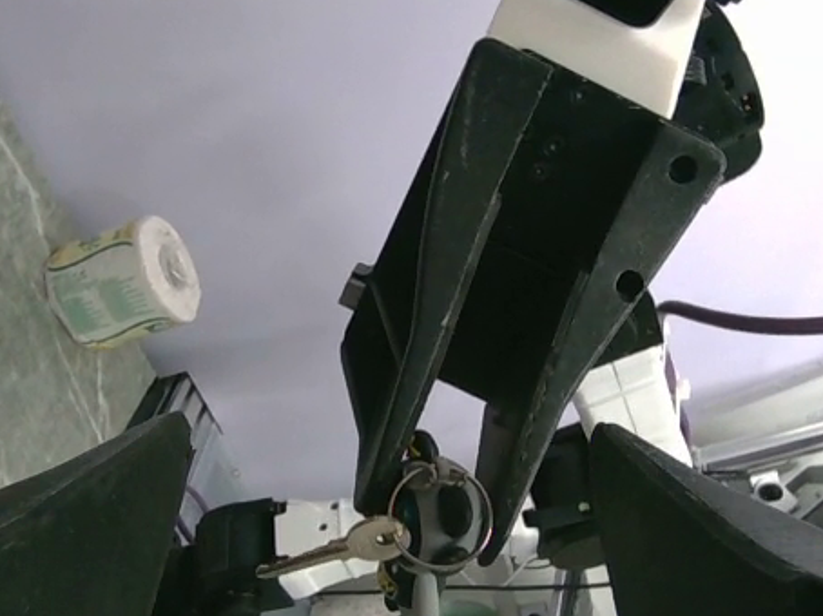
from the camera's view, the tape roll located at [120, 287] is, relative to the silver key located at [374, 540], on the left.
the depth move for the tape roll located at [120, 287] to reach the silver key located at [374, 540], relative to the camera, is closer
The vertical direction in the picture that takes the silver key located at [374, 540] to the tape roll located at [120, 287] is up.
